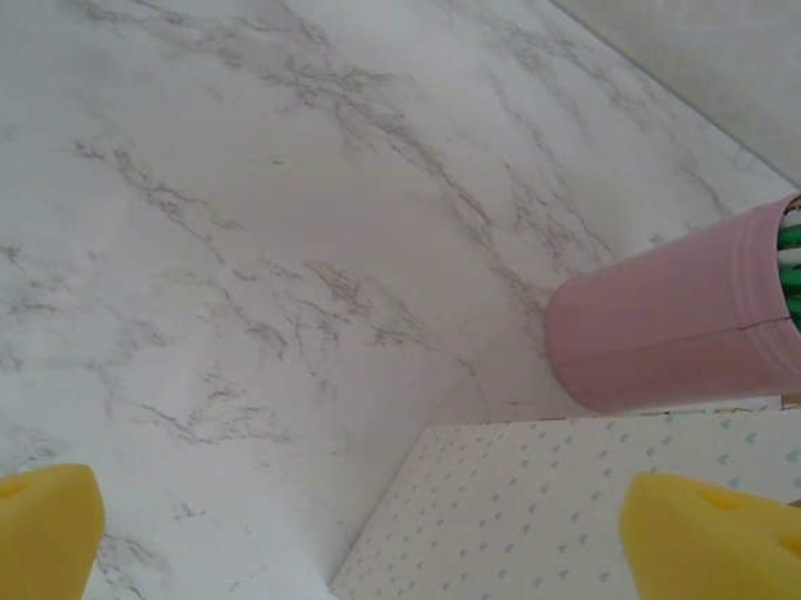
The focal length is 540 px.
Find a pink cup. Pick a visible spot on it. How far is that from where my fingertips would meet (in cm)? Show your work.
Where the fingertips would meet: at (361, 499), depth ≈ 9.5 cm
Pink cup: at (682, 324), depth ≈ 29.2 cm
Ahead = object depth − fingertip depth = 29.2 − 9.5 = 19.7 cm
Right of the fingertips ≈ 17.7 cm
Down from the fingertips ≈ -3.3 cm
Straight-line distance = √(ahead² + right² + down²) = √(19.7² + 17.7² + (-3.3)²) = 26.7 cm
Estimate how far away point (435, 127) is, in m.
0.389
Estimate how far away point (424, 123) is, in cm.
38.6
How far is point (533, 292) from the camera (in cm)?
39.3
